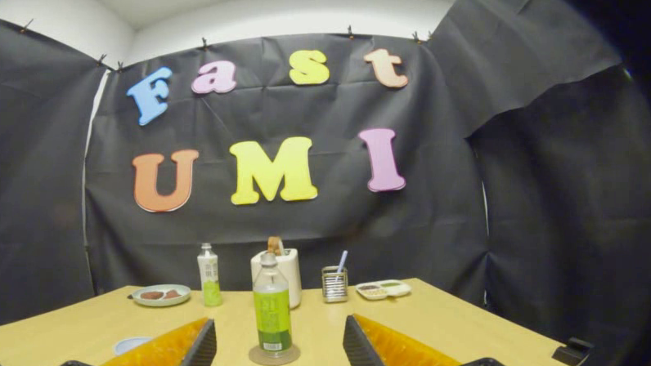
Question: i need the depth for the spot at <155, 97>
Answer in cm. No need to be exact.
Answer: Around 107 centimetres.

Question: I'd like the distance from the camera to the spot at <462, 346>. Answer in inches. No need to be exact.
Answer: Depth: 13 inches.

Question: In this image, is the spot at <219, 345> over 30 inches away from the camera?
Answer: nope

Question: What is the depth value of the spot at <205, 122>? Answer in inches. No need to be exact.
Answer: Depth: 42 inches.

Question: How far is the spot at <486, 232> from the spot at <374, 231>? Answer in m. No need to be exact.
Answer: ~0.51 metres

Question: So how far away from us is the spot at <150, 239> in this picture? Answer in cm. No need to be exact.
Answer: Estimated at 90 centimetres.

